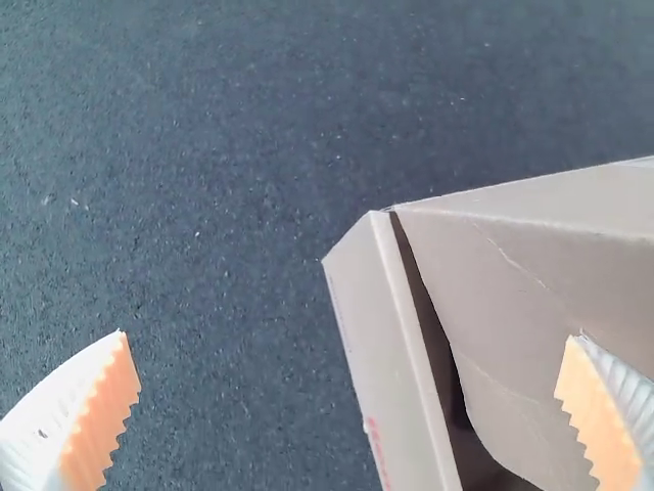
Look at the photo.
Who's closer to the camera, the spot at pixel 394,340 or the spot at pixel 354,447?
The spot at pixel 394,340 is nearer.
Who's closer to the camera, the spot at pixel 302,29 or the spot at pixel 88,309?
The spot at pixel 88,309 is nearer.
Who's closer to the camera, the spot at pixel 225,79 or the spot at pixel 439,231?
The spot at pixel 439,231 is nearer.
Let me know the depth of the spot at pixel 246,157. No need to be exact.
The depth is 257mm.
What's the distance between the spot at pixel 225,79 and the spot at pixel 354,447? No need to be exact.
Straight line: 186mm.
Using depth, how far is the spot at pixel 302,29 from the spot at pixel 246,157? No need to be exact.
roughly 80mm
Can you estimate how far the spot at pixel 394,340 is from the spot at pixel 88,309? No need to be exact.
I get 140mm.
